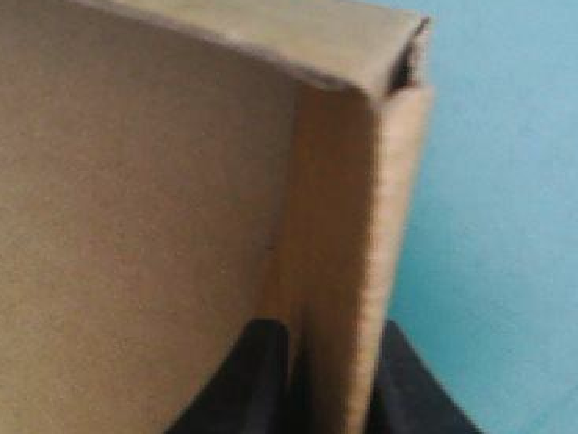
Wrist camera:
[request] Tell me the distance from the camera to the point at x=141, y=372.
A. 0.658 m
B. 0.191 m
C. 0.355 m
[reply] B
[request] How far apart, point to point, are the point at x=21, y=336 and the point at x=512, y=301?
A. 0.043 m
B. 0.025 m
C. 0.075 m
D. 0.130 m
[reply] D
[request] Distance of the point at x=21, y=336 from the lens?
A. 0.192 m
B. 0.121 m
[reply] A
